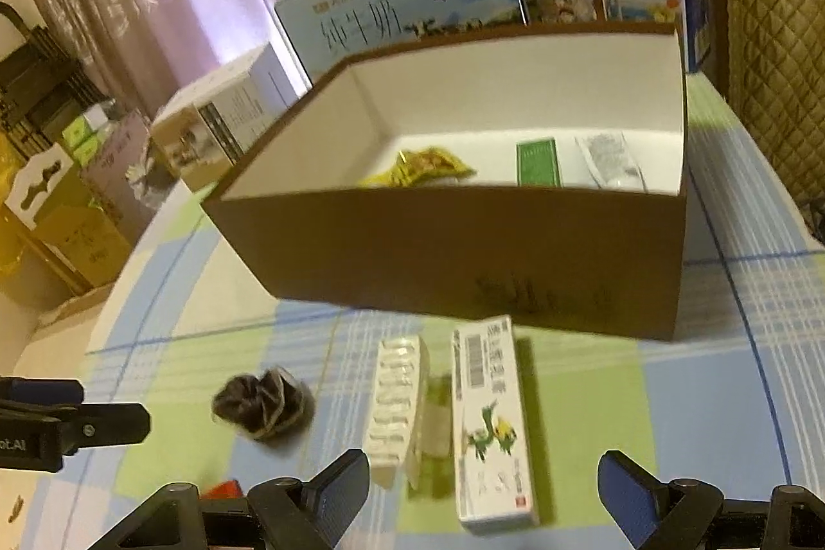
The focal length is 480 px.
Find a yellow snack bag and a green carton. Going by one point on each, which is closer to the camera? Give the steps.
Yellow snack bag: pixel (425, 168), depth ≈ 43.6 cm
Green carton: pixel (538, 162), depth ≈ 33.1 cm
Depths: 33.1 < 43.6
Closer: green carton
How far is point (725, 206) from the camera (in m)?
0.343
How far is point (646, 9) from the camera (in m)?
0.430
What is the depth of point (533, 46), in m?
0.377
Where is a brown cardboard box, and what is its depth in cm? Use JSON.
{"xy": [460, 259], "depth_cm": 28.5}
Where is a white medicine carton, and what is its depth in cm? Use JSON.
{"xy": [493, 433], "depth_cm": 25.5}
